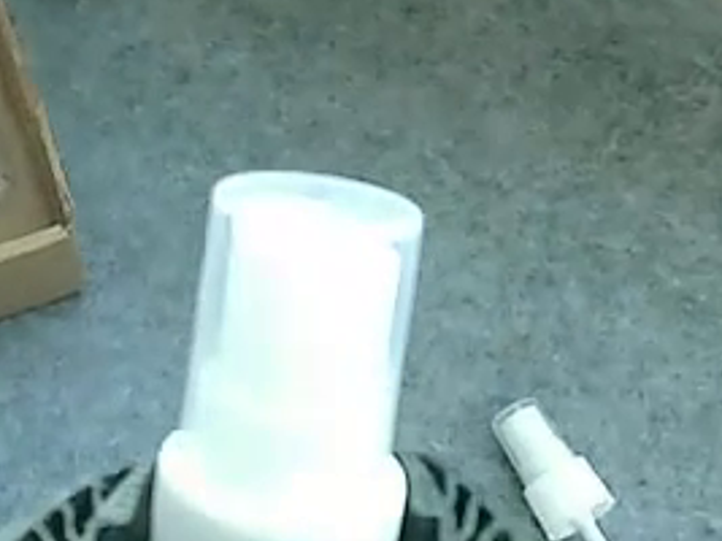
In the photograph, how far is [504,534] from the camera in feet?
0.370

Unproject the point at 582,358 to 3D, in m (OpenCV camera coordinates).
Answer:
(0.074, 0.029, 0.411)

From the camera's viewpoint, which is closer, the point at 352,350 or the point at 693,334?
the point at 352,350

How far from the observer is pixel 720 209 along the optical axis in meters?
0.440

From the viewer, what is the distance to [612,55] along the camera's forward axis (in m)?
0.467

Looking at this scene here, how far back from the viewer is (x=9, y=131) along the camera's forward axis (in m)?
0.437

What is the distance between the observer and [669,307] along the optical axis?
0.421m

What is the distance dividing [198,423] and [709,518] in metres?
0.307

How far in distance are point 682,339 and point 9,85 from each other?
0.830ft

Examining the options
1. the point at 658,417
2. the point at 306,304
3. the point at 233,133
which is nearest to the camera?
the point at 306,304

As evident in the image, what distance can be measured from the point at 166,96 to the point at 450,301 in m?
0.132

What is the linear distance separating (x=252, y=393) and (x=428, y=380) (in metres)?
0.296

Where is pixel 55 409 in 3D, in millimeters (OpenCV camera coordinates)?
(-99, 45, 393)

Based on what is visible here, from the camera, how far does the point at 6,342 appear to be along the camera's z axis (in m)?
0.403

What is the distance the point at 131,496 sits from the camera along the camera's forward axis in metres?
0.118

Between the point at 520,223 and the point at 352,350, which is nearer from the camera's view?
the point at 352,350

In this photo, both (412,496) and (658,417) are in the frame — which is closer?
(412,496)

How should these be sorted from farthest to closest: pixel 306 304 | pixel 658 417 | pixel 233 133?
pixel 233 133, pixel 658 417, pixel 306 304

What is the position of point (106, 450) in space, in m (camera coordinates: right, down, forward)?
(-0.081, 0.058, 0.388)

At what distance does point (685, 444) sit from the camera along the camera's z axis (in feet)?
1.308

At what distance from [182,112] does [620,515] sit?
0.209m

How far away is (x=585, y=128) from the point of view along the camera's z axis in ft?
1.483

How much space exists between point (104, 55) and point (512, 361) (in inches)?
7.53
